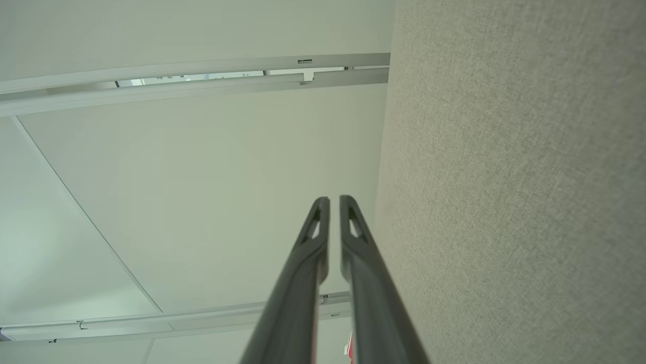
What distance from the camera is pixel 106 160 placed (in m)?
0.762

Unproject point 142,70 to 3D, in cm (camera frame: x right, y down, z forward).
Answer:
(-43.9, -27.2, 64.1)

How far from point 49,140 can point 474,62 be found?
1003 millimetres

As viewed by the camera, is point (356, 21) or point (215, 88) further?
point (215, 88)

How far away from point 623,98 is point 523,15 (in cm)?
7.3

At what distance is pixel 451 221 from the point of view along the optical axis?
9.25 inches

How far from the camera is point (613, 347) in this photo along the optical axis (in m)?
0.117

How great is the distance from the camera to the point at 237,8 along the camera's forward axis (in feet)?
1.945

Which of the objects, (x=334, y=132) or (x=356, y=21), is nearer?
(x=356, y=21)

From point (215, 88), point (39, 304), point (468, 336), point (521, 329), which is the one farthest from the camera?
point (39, 304)

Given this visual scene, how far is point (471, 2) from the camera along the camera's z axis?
187 millimetres

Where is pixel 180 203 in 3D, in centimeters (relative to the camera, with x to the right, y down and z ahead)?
(-47.2, 7.0, 88.1)

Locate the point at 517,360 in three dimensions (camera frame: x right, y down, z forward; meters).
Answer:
(0.134, 0.123, 0.176)

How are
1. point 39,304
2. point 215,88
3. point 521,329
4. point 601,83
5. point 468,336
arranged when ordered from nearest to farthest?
point 601,83 < point 521,329 < point 468,336 < point 215,88 < point 39,304

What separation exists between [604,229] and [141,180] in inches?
38.65

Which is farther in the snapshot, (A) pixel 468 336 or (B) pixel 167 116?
(B) pixel 167 116

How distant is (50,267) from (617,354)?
143.6 centimetres

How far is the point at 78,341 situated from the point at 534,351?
1.676m

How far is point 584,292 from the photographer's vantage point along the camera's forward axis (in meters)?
0.127

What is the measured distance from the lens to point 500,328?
188 mm

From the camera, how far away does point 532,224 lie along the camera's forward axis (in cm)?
15.3

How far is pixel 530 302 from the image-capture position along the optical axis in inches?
6.32

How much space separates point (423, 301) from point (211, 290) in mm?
1111
